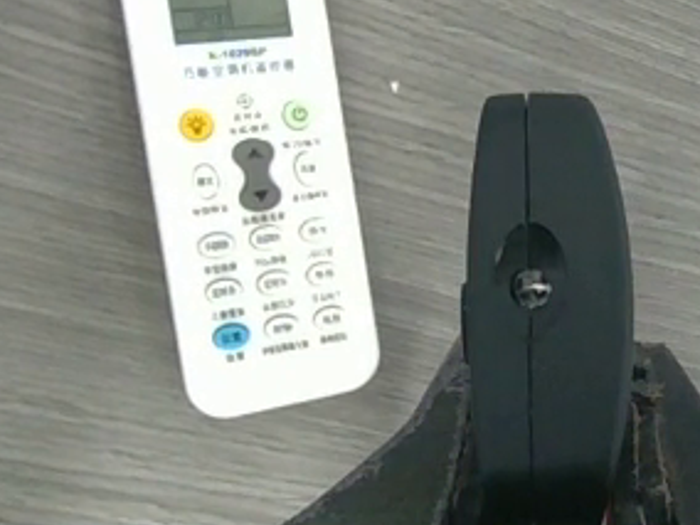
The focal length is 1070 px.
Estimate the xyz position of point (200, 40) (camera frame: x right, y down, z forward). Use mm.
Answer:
(-35, -55, 276)

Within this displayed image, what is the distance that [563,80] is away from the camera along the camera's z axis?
1.060ft

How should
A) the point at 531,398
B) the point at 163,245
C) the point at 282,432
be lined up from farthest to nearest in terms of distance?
the point at 282,432 → the point at 163,245 → the point at 531,398

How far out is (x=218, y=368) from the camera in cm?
27.7

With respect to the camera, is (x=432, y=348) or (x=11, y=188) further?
(x=432, y=348)

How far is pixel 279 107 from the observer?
28.1 centimetres

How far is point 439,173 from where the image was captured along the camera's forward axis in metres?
0.313

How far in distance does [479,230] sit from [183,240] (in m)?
0.188

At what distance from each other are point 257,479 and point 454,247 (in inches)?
3.31

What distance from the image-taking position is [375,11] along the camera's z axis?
310mm

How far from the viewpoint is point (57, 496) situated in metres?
0.290

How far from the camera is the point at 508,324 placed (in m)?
0.093

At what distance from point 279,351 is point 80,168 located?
0.227ft

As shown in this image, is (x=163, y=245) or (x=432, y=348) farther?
(x=432, y=348)

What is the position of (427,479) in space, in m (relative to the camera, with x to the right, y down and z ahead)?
(0.007, 0.019, 0.094)

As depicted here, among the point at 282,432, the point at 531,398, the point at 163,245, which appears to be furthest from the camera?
the point at 282,432

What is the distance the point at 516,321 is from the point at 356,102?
8.70 inches

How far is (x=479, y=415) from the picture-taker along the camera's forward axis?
9.5 centimetres

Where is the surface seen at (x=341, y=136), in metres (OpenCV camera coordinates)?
(-0.001, -0.033, 0.285)

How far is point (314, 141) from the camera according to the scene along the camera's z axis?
28.3cm

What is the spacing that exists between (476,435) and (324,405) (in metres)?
0.212

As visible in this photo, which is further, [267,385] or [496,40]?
[496,40]
